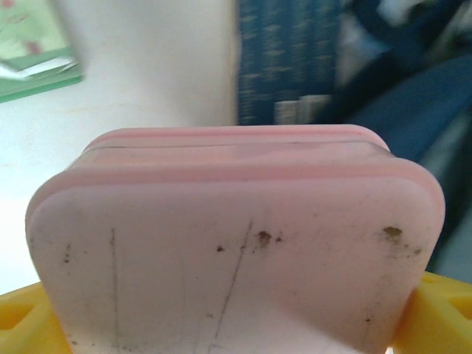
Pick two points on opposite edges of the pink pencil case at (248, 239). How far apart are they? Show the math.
Physical span ≈ 9.1 cm
Edges: (27, 239), (436, 239)
Span in pixels = 436 - 27 = 409 px
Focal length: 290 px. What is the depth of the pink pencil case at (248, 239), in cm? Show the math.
Depth = focal length · physical span / span in pixels = 290 · 9.1 / 409 = 6.5 cm
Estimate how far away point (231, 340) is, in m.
0.074
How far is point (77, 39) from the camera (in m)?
0.206
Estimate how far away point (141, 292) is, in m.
0.069
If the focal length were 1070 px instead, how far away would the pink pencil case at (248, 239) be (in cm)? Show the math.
Depth = focal length · physical span / span in pixels = 1070 · 9.1 / 409 = 23.8 cm
